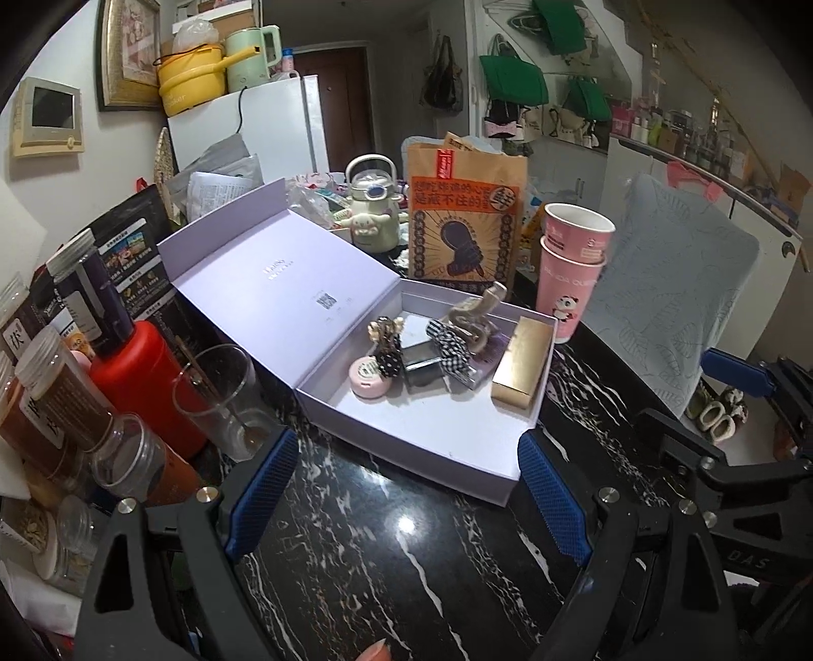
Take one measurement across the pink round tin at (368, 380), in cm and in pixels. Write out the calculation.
True size ≈ 5.3 cm
Edge pixels: (353, 361), (381, 397)
Apparent size = √((381 - 353)² + (397 - 361)²) = 46 px
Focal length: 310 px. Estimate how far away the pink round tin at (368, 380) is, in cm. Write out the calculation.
Depth = focal length · true size / apparent size = 310 · 5.3 / 46 = 35.7 cm
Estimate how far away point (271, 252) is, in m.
0.378
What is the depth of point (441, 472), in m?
0.256
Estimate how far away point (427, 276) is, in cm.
43.4
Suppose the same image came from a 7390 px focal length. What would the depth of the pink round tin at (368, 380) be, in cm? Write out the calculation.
Depth = focal length · true size / apparent size = 7390 · 5.3 / 46 = 851.5 cm
